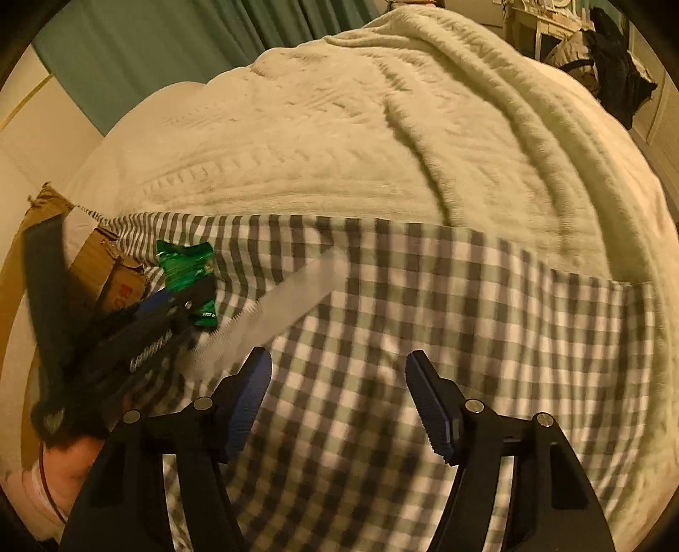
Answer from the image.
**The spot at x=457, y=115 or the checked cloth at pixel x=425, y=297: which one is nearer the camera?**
The checked cloth at pixel x=425, y=297

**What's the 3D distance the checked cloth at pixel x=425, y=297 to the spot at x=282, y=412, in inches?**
About 4.3in

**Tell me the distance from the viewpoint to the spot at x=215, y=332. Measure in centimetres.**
About 18.4cm

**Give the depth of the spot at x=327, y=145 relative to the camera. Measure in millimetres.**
About 187mm

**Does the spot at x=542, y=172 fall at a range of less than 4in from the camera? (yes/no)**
No

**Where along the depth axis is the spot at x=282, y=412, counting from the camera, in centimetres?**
About 14.6cm

